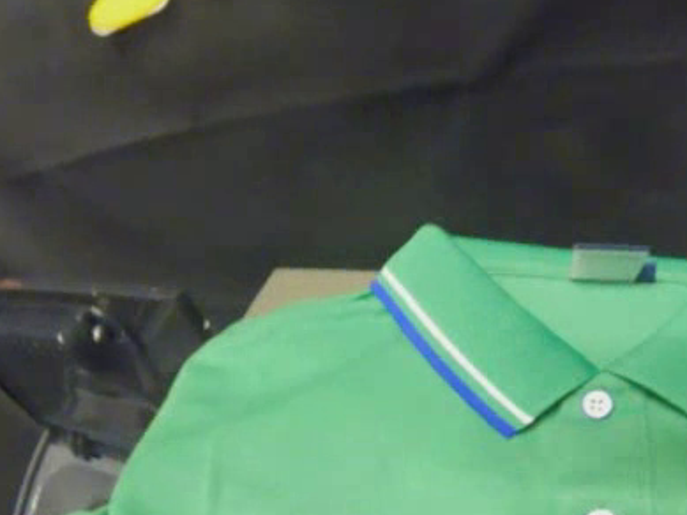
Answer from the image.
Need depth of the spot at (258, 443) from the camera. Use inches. 7 inches, roughly.
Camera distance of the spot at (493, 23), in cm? Estimated at 46 centimetres.
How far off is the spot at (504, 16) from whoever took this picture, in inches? Somewhere near 18 inches.
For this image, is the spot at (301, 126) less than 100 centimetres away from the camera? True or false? true
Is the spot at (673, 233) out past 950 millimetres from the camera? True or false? false
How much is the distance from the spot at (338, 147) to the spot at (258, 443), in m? Roughly 0.47 metres.
